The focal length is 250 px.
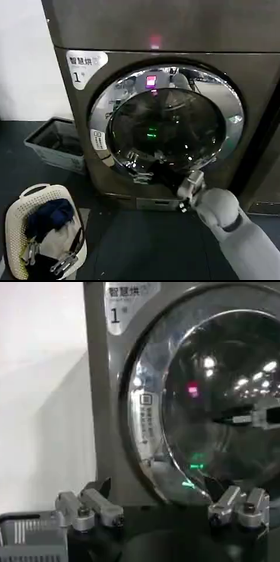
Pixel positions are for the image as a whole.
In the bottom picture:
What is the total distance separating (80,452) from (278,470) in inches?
38.65

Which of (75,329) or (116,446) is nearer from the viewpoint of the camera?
(116,446)

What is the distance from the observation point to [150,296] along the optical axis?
21.78 inches

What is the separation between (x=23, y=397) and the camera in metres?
1.307

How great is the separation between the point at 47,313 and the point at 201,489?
1241 mm

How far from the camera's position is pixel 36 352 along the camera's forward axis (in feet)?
4.335

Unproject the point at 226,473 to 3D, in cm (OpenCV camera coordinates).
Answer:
(20.6, 12.2, 59.0)

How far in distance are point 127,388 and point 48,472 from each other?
0.943 meters

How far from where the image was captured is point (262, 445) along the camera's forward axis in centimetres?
58.4

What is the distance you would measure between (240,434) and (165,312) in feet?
1.075

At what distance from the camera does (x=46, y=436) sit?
51.55 inches

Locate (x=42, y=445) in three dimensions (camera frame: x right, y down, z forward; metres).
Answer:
(-0.503, 0.120, 1.305)

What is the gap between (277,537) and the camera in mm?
614

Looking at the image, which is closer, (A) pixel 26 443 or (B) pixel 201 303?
(B) pixel 201 303

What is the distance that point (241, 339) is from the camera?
1.829 feet

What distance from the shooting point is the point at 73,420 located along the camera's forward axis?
1.327 m

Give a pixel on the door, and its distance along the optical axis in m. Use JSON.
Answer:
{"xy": [232, 358], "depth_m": 0.568}
